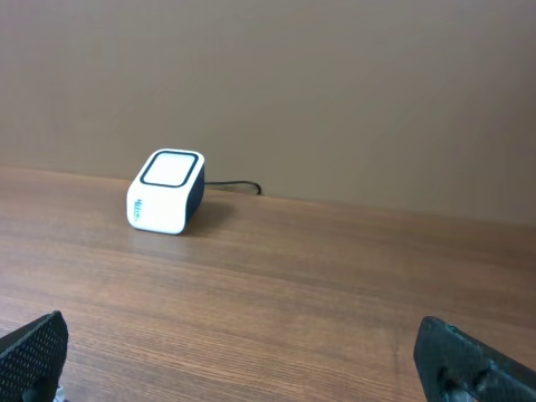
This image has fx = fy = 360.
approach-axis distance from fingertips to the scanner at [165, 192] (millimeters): 383
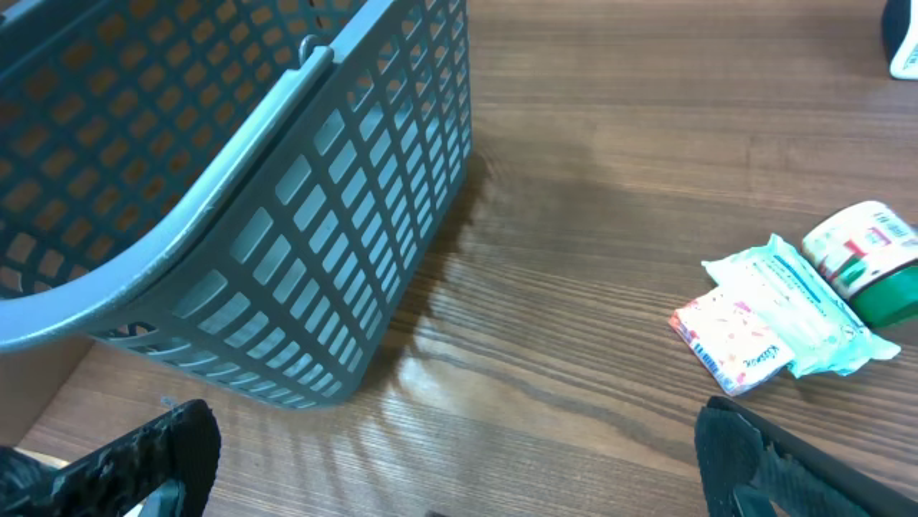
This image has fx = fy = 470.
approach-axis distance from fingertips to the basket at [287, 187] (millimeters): 153
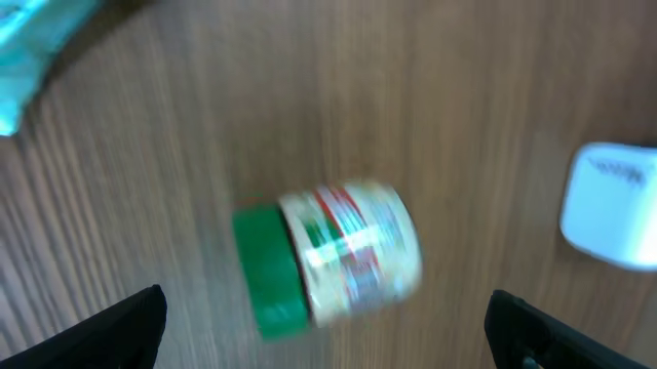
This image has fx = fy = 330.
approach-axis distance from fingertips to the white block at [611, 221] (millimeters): 146
